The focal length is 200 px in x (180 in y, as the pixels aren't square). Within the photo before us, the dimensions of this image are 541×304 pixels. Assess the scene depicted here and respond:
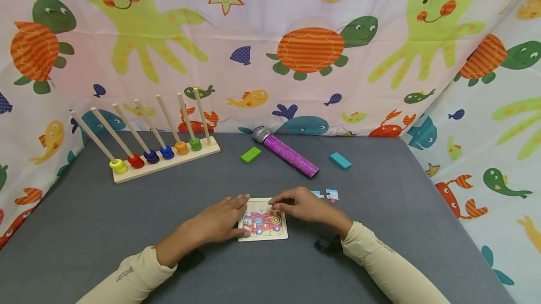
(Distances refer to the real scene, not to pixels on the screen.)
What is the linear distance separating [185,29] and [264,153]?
0.385 m

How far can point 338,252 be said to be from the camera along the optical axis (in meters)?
0.421

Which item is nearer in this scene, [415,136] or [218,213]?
[218,213]

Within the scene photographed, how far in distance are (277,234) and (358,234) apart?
6.72 inches

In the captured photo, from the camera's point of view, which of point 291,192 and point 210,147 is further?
point 210,147

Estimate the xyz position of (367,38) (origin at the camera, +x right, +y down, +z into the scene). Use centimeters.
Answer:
(21.1, -27.3, 44.2)

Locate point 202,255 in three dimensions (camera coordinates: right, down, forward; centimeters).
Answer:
(-13.4, 23.0, 41.1)

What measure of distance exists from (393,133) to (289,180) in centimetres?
43.6

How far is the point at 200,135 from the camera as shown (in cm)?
68.9

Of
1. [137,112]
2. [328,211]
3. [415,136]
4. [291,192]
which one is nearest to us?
[328,211]

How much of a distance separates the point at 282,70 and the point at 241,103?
15.4cm

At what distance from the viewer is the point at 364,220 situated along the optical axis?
495mm

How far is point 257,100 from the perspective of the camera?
0.580 meters

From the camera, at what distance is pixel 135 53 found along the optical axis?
0.504 meters

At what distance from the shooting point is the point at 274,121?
64.4 centimetres

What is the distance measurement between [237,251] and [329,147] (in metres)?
0.431

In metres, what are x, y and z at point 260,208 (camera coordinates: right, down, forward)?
(-0.021, 0.153, 0.496)

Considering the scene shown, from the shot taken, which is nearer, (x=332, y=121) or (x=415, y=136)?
(x=332, y=121)

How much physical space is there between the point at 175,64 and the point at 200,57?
0.069m

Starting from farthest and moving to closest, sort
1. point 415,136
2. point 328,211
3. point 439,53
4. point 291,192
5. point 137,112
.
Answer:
1. point 415,136
2. point 137,112
3. point 439,53
4. point 291,192
5. point 328,211

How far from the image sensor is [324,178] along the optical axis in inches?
22.49

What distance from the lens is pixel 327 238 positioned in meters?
0.421

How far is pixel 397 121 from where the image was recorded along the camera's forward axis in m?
0.662
